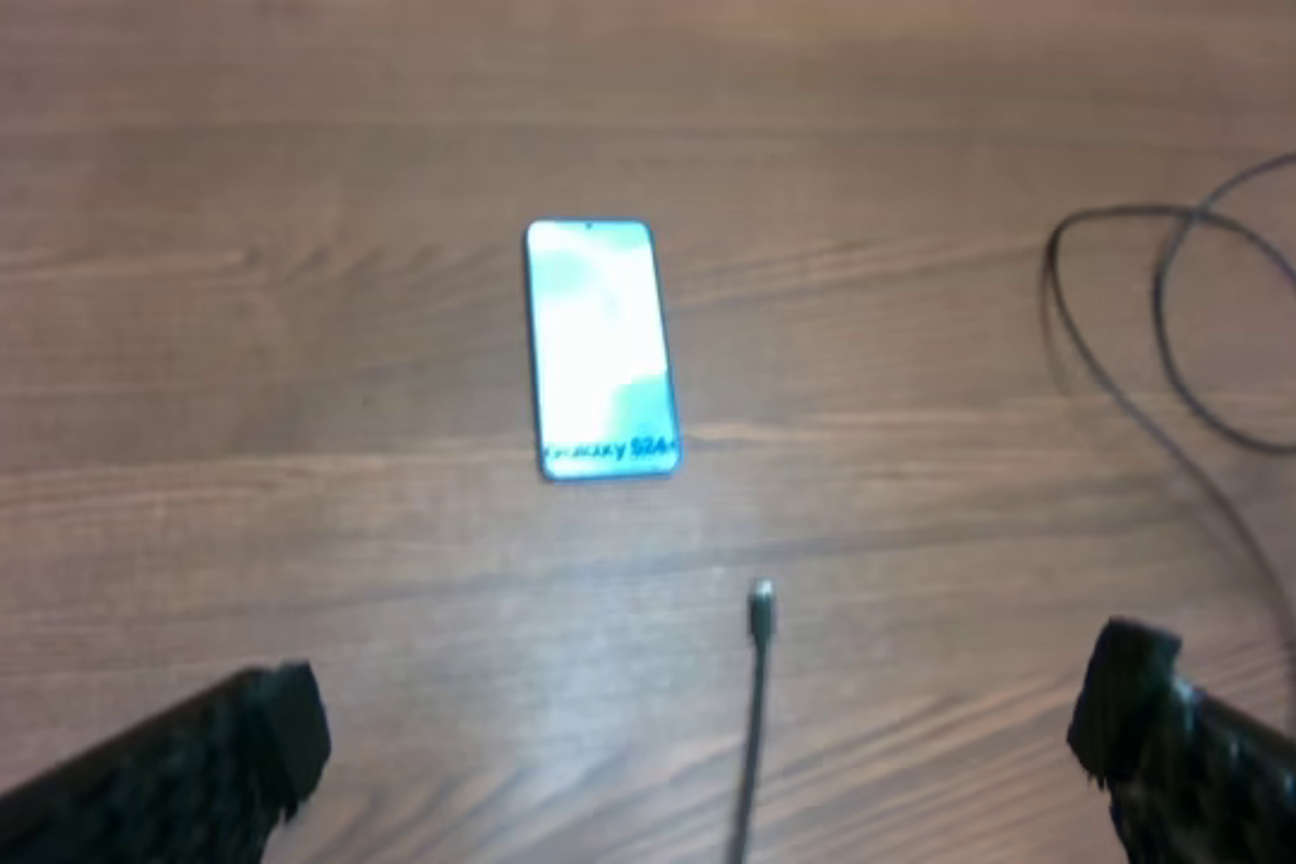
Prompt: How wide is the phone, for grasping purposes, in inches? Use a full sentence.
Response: The phone has a width of 2.9 inches.

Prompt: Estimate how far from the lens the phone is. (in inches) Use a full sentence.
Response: The range from the camera to the phone is 16.5 inches.

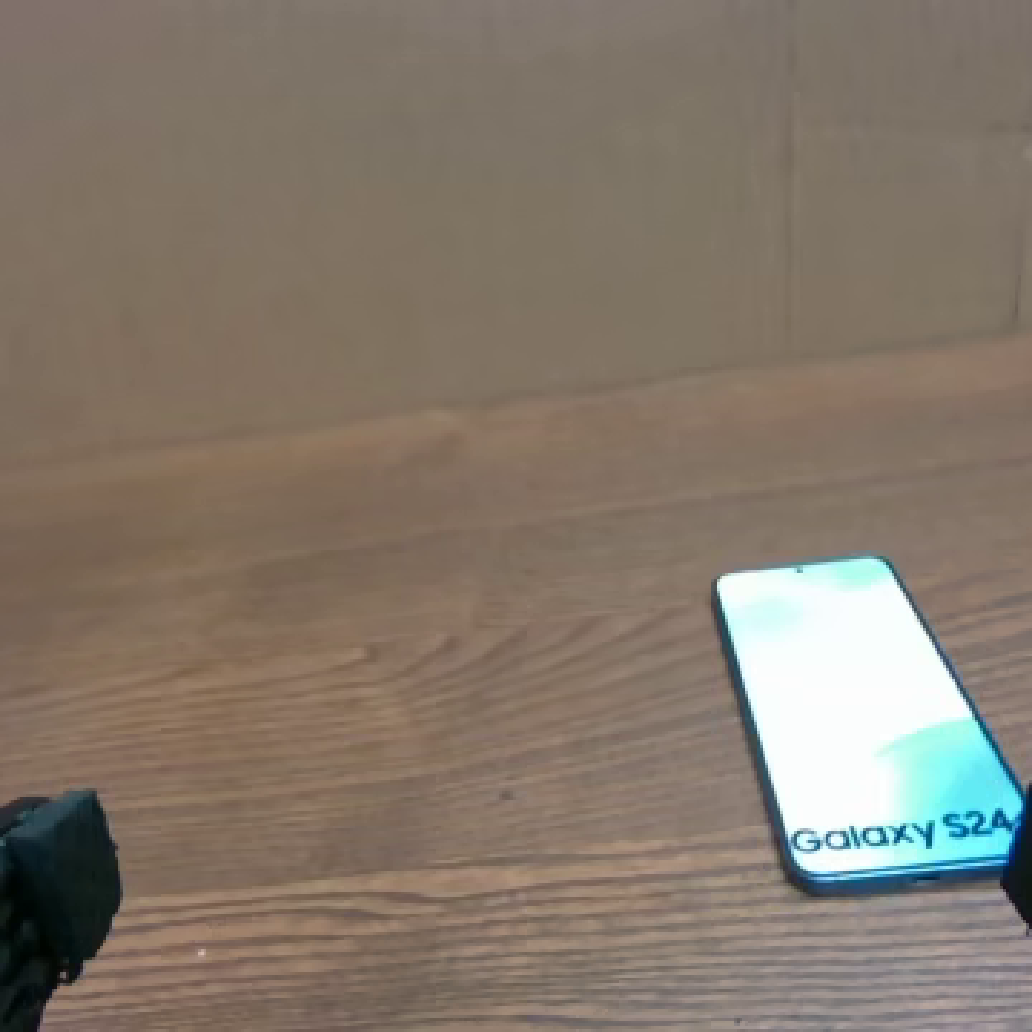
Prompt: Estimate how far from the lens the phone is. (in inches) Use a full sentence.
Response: The range from the camera to the phone is 11.3 inches.

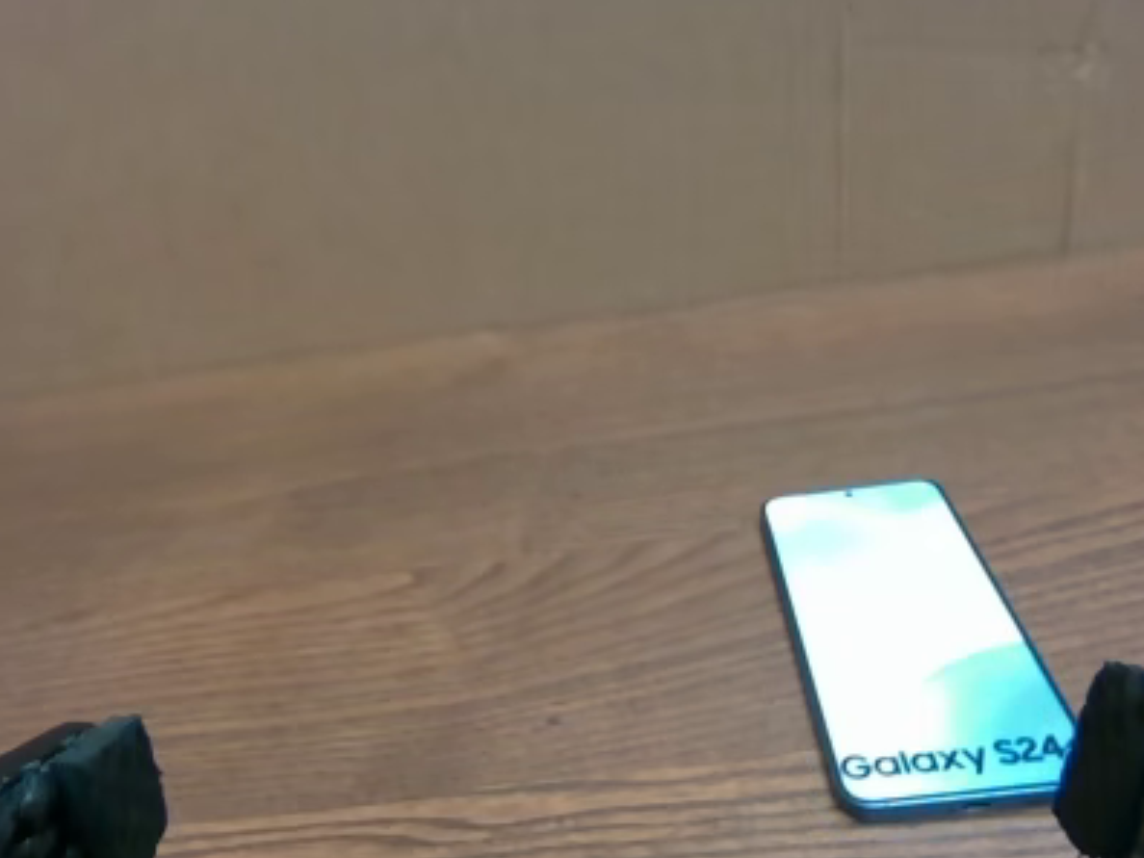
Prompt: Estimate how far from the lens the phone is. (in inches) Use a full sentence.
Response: The range from the camera to the phone is 11.4 inches.

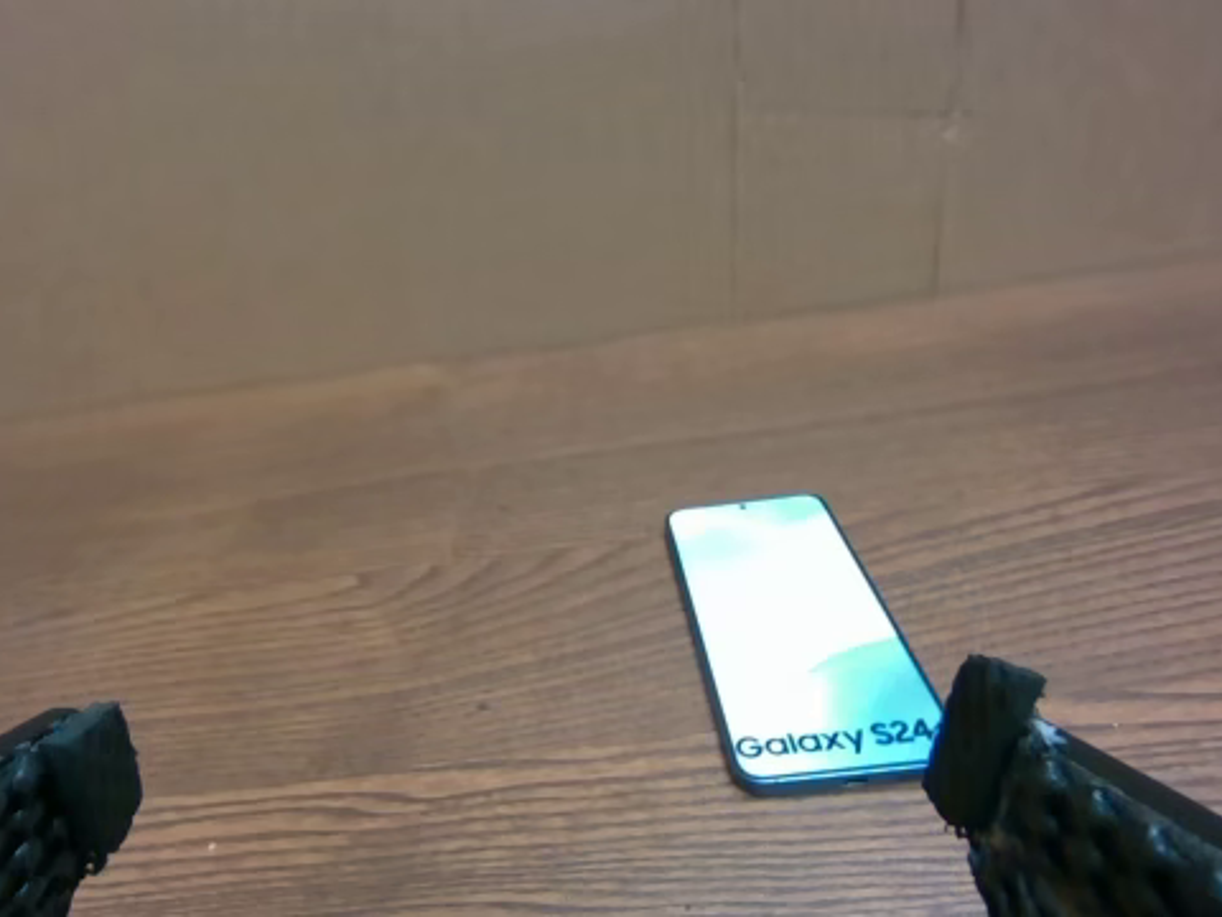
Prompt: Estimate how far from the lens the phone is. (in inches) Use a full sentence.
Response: The range from the camera to the phone is 11.4 inches.

